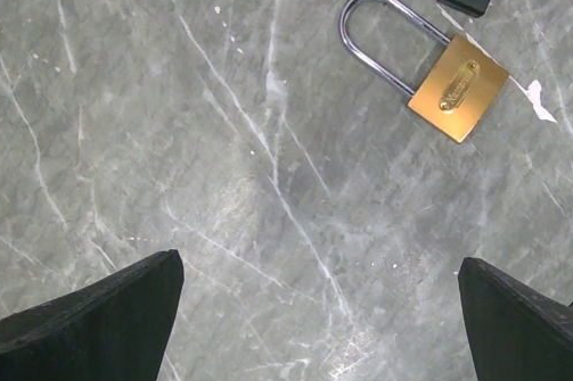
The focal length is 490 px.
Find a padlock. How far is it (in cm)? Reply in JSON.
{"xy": [456, 93], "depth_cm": 32.0}
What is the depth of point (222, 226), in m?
0.339
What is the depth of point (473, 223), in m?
0.348
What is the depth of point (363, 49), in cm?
32.8
